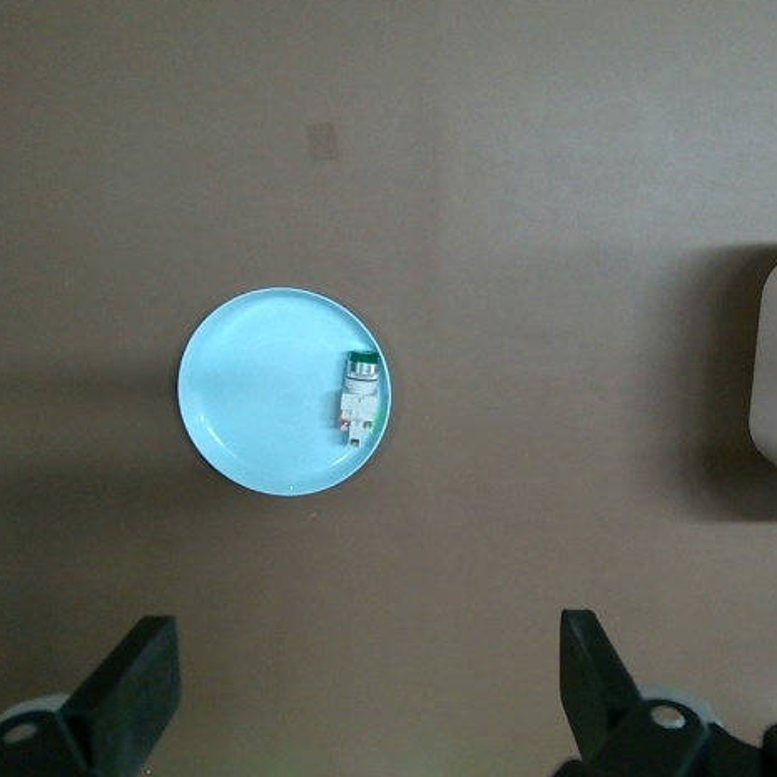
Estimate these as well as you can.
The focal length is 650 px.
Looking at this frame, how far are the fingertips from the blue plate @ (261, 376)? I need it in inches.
17.1

